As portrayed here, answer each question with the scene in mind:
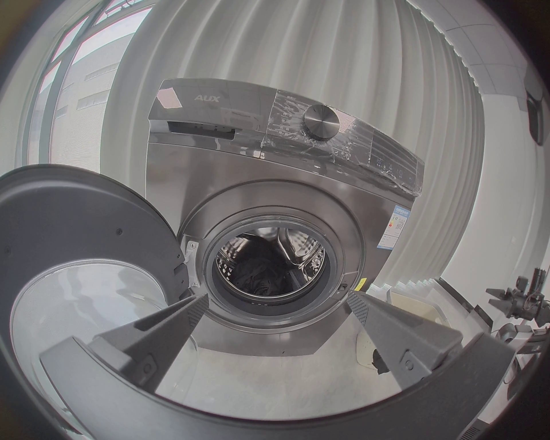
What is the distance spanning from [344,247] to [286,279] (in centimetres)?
35.0

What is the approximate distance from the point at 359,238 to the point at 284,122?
272 mm

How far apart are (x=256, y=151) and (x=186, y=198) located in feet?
0.48

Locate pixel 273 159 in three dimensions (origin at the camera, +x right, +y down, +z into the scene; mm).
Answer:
(-1, -95, 224)

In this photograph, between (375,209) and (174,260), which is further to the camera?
(375,209)

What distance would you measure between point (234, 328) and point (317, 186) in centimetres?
45.5

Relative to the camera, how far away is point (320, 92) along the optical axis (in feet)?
1.71

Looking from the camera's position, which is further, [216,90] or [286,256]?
[286,256]

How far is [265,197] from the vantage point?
0.26 metres

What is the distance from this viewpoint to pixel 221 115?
7.41 inches

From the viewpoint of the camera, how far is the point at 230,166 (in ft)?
0.74

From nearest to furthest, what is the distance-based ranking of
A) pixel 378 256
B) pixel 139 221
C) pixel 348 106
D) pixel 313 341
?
pixel 139 221 < pixel 378 256 < pixel 313 341 < pixel 348 106

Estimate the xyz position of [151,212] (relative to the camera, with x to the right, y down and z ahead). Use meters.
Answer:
(-0.168, -0.010, 0.168)

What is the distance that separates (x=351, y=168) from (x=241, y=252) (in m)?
0.55

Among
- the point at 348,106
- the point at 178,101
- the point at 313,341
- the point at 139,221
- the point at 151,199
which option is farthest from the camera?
the point at 348,106

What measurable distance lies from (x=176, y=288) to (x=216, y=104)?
0.33 metres

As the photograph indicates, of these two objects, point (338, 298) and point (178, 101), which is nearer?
point (178, 101)

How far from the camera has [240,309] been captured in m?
0.37

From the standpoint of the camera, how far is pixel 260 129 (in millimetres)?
199

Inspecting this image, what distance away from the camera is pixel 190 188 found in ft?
0.77

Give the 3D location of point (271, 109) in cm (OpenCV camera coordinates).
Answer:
(-0.5, -16.8, 19.5)

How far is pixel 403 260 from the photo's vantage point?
0.97 m

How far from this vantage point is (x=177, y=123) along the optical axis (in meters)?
0.19
